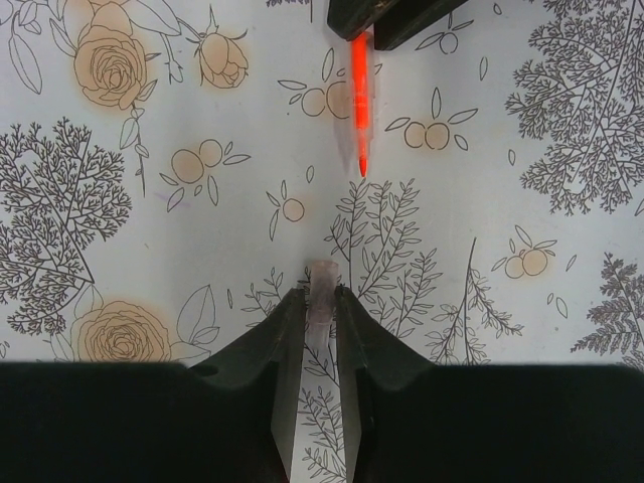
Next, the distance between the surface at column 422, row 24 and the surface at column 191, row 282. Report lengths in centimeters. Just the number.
12
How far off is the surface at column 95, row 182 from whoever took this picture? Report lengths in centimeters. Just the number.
15
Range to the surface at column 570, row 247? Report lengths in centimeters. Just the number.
15
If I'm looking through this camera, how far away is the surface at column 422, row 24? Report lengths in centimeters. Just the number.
12
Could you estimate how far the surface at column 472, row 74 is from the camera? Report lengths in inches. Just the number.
5
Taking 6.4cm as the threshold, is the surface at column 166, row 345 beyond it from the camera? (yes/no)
Yes
